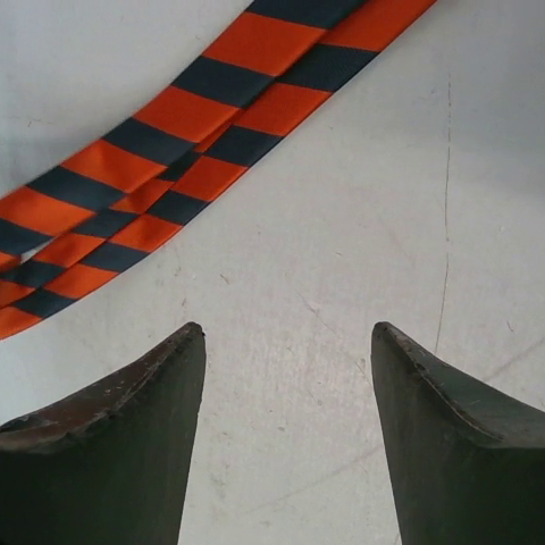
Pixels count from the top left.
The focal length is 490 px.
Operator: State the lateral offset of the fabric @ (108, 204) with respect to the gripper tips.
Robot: Around 102 mm left.
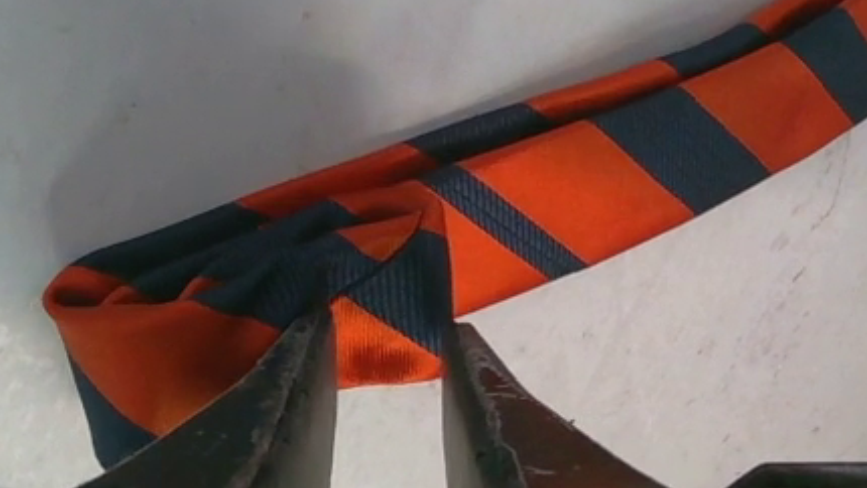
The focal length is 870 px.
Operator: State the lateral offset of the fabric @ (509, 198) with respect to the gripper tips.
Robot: Around 26 mm right.
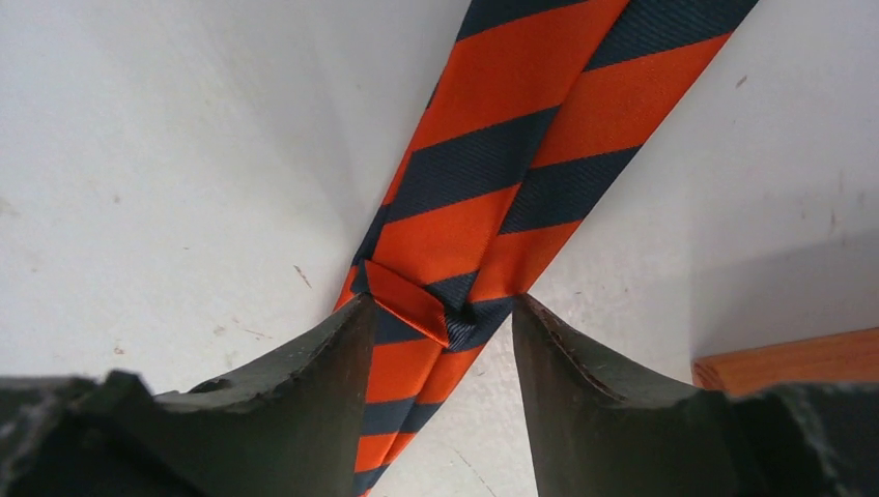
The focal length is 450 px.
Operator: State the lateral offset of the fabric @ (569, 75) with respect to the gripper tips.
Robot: Around 34 mm right.
